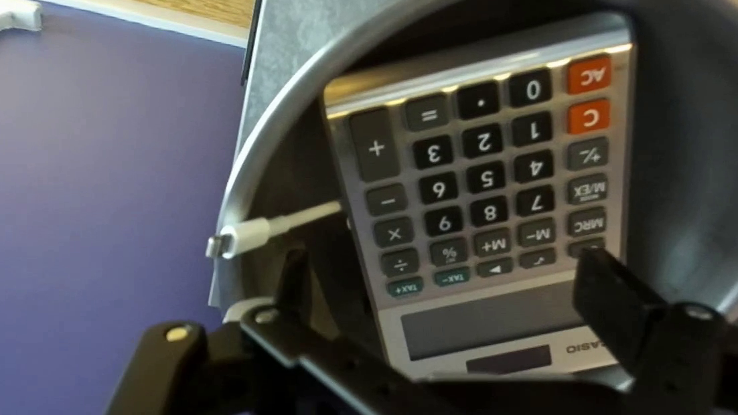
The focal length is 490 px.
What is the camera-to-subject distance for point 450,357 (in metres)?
0.213

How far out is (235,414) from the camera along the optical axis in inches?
4.53

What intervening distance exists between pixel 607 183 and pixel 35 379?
26.6 cm

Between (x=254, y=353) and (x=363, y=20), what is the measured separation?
0.085m

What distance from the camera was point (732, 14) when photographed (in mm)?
134

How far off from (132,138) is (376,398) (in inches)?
16.97

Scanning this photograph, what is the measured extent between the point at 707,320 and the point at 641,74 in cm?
9.9

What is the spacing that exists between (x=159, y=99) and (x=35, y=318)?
33.0 centimetres

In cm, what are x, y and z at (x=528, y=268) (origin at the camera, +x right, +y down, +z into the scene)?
(6.3, 2.4, 19.7)

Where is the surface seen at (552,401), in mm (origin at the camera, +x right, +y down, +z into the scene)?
(33, 35, 91)

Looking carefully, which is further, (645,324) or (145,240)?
(145,240)

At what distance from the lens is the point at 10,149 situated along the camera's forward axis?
0.378m

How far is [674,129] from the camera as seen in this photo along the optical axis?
0.619 ft

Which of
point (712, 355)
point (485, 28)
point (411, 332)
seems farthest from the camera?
point (411, 332)

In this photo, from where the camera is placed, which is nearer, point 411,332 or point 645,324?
point 645,324

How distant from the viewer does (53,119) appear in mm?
435

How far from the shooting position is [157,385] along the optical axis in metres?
0.090

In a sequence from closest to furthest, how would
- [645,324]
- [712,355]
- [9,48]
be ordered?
[712,355] → [645,324] → [9,48]

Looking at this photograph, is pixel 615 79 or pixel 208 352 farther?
pixel 615 79

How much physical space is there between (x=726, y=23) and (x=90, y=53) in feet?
2.097

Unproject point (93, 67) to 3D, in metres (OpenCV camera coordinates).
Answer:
(-0.315, -0.160, 0.553)

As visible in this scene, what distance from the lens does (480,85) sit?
162mm

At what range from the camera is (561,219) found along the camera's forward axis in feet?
0.623
